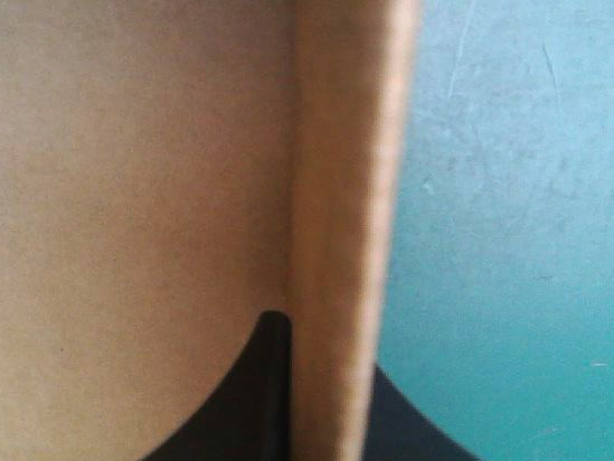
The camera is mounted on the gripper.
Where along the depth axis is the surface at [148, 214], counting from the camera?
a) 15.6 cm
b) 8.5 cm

a

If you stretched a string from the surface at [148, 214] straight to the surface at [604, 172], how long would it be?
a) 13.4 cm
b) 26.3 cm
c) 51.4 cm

a

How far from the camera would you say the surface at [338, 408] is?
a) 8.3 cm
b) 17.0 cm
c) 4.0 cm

a

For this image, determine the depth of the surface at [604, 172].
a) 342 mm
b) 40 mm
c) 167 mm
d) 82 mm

c

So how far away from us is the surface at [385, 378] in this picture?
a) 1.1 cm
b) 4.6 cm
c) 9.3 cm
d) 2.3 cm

c

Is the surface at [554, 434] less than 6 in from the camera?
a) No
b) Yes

a

